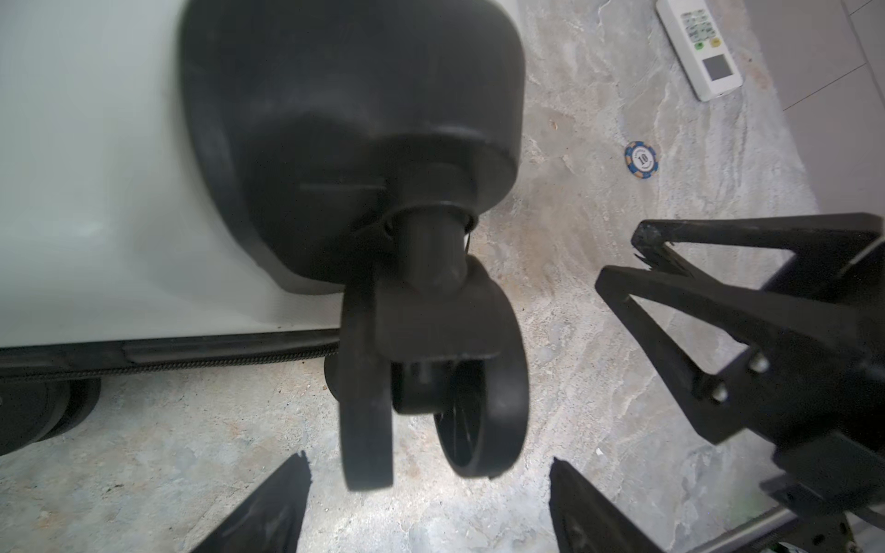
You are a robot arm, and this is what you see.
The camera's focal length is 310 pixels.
If we want the gripper farther from the wheel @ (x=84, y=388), do we nudge it right or left?
right

If the gripper picked up the blue poker chip, would it bring it closer to the camera or farther from the camera to place it at the wheel?
closer

From the camera's view, compared with the wheel, is the blue poker chip right or left?
right

